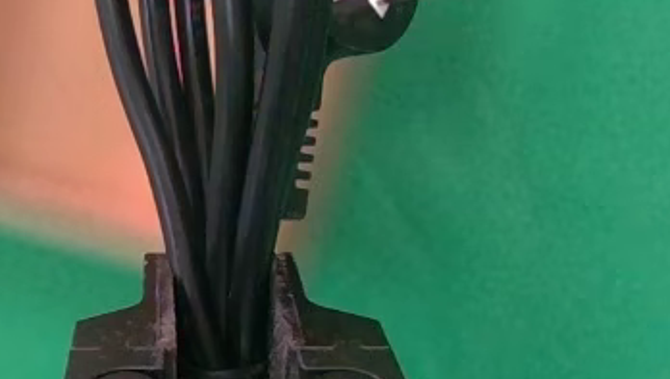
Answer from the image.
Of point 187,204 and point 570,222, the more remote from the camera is point 570,222.
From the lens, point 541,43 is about 0.286 m away.
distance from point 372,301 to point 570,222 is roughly 0.064 m
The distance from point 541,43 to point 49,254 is 0.190 m.
